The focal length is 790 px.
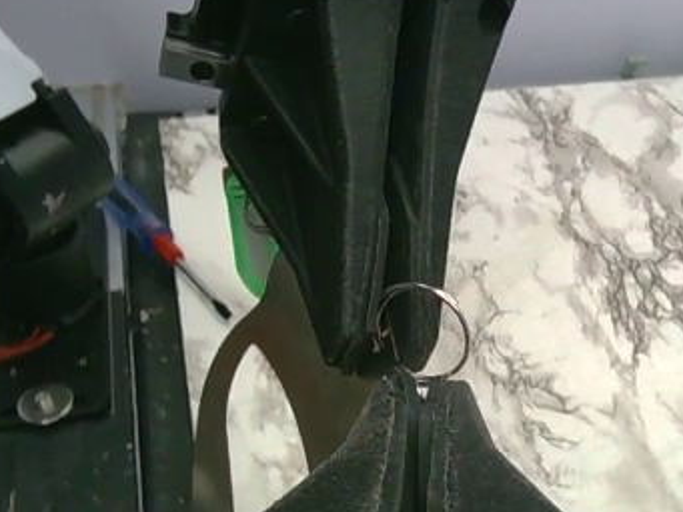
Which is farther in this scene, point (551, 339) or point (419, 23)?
point (551, 339)

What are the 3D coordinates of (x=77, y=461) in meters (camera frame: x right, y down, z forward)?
(-0.145, 0.115, 0.457)

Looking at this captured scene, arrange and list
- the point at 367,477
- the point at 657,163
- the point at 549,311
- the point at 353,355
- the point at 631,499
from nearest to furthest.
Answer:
the point at 367,477
the point at 353,355
the point at 631,499
the point at 549,311
the point at 657,163

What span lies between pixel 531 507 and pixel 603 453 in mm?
401

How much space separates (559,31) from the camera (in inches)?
32.42

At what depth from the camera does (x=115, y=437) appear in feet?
1.539

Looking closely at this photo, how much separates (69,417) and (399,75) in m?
0.371

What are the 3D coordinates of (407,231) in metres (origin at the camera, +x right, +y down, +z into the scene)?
(0.014, -0.005, 0.166)

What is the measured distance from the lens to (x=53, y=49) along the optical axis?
0.737 metres

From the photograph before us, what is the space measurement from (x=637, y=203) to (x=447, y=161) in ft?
1.710

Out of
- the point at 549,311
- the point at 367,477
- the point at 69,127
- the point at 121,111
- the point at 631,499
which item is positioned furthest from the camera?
the point at 121,111

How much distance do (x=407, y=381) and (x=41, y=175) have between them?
0.358m

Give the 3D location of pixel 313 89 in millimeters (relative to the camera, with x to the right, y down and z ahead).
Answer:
(-6, -38, 183)

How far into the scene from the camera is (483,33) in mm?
174

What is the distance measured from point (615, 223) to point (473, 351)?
19.2 cm

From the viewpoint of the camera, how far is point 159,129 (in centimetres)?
72.6

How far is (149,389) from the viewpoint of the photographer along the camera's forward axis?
0.504m

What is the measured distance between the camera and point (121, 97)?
76.4 centimetres

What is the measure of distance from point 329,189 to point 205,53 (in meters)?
0.062

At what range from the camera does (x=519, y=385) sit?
1.608ft

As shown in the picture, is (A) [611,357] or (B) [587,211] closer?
(A) [611,357]

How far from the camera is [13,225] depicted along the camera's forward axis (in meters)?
0.450

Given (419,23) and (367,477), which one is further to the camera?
(419,23)
